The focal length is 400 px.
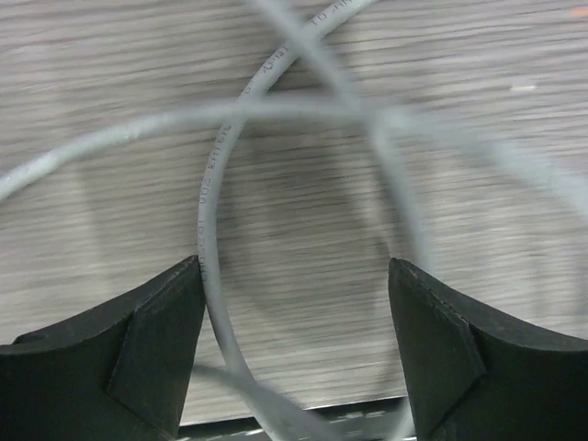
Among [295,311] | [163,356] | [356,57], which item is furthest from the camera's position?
[295,311]

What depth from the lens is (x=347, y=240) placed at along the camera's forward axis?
6.00 inches

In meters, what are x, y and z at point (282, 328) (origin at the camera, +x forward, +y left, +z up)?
(0.162, 0.005, -0.044)

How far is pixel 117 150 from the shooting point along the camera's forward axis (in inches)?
5.45

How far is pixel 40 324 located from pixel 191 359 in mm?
71

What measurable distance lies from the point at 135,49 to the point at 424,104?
0.10 metres

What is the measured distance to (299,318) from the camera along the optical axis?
0.528 feet

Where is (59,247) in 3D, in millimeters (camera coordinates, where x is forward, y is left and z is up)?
(147, 86, -10)

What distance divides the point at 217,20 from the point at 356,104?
53mm

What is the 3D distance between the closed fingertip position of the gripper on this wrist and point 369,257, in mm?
30

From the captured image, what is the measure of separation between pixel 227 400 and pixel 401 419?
0.259 feet

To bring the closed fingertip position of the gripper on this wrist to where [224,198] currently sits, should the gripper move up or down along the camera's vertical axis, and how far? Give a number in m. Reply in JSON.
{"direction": "up", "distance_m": 0.027}

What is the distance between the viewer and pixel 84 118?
0.14m

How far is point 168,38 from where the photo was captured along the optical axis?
129 mm

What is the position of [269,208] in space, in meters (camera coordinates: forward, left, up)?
(0.147, 0.009, 0.005)

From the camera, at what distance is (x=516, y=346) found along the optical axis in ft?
0.21

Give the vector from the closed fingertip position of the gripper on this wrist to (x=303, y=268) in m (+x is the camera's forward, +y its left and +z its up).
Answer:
(0.006, -0.003, 0.000)

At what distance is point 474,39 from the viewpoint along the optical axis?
134 mm

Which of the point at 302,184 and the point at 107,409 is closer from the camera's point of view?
the point at 107,409

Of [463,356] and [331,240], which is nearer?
[463,356]

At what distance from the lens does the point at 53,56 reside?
129mm

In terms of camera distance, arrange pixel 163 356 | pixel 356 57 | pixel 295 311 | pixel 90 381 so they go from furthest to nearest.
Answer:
pixel 295 311, pixel 356 57, pixel 163 356, pixel 90 381

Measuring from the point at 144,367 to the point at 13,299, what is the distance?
3.73 inches

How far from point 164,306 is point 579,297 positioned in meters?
0.17

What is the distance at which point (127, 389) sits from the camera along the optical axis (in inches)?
3.25

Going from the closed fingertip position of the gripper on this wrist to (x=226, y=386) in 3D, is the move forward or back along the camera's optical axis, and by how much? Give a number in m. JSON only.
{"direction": "forward", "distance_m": 0.019}

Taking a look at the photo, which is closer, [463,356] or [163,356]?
[463,356]
